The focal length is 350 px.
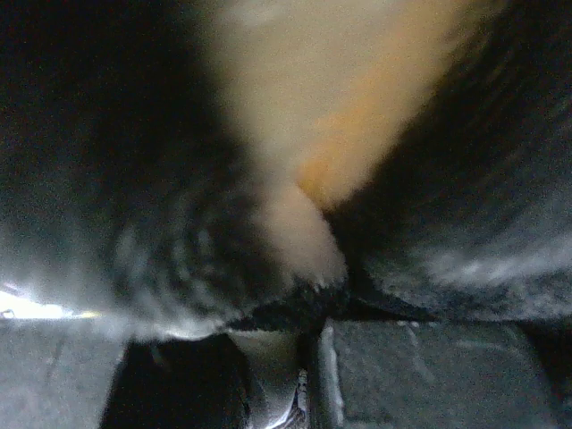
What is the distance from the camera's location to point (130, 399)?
0.030 m

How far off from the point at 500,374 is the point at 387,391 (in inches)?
0.47

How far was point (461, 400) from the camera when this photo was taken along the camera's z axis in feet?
0.096

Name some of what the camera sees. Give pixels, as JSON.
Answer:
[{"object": "flowered pillowcase", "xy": [107, 179]}]

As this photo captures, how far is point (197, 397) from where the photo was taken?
0.045m

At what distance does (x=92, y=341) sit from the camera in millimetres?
32

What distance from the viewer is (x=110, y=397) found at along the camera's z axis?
2.9cm

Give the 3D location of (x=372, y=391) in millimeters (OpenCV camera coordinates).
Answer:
(7, 15, 30)

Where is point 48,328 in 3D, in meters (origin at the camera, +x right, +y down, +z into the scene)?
(-0.024, 0.012, 0.035)

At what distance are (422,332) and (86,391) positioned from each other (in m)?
0.031

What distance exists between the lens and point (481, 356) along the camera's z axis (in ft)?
0.107

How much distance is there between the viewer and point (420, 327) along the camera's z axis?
0.112 feet

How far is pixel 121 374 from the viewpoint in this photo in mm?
31
